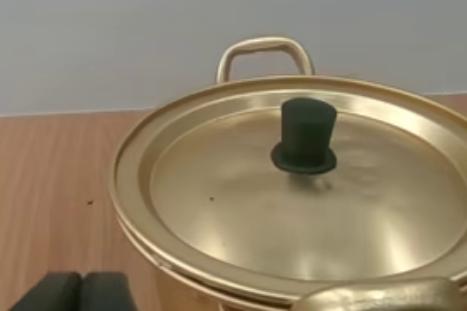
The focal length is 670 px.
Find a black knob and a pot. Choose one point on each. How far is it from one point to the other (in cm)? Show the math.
Black knob: pixel (306, 153), depth ≈ 27.0 cm
Pot: pixel (318, 217), depth ≈ 25.0 cm
Offset across the image ≈ 2.3 cm
Depth offset = 27.0 − 25.0 = 2.0 cm
Distance = √(offset across the image² + depth offset²) = √(2.3² + 2.0²) = 3.0 cm
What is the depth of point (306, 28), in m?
0.47
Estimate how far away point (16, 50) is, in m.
0.47
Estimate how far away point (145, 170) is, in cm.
29.3
